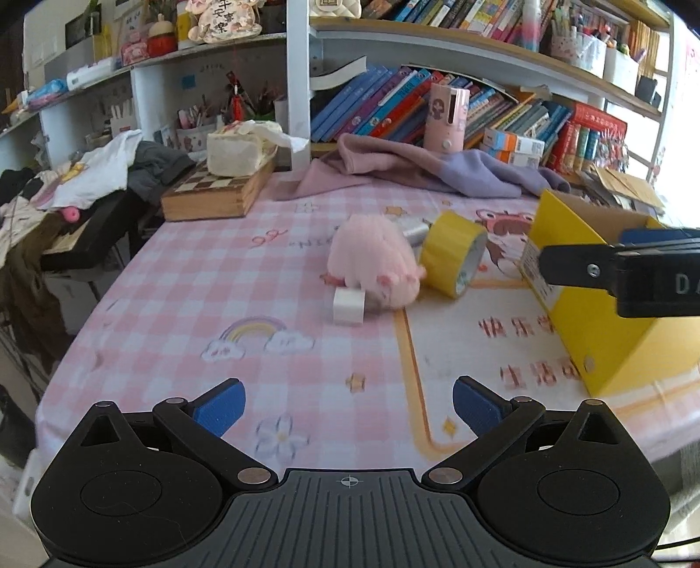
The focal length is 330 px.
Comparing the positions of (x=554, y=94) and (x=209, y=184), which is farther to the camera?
(x=554, y=94)

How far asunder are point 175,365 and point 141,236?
1.907ft

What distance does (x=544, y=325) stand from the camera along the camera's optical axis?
0.319 m

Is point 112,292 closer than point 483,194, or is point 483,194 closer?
point 112,292

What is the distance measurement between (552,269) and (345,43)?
2.804 ft

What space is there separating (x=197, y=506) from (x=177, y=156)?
71.7cm

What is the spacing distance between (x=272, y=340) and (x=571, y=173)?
85.8 centimetres

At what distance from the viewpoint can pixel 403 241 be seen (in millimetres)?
318

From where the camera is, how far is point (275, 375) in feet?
0.873

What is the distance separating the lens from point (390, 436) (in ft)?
0.746

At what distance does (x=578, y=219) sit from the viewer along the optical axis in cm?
26.8

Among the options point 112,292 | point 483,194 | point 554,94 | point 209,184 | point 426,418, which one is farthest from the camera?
point 554,94

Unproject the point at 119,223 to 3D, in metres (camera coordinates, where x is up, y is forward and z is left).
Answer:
(0.148, 0.494, 0.440)

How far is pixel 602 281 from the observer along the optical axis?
0.103 m

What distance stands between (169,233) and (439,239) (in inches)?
15.66

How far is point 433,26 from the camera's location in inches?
19.36

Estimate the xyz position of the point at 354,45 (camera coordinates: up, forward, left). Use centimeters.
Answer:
(67.0, 66.3, -0.6)

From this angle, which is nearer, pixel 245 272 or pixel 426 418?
pixel 426 418

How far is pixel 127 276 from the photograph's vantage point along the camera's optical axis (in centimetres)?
36.2

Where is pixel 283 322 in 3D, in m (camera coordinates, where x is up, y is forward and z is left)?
(-0.020, 0.314, 0.067)

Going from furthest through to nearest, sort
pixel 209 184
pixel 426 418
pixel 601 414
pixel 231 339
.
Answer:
pixel 209 184, pixel 231 339, pixel 426 418, pixel 601 414

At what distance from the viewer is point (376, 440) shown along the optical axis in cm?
22.6

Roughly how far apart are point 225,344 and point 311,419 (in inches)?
4.44
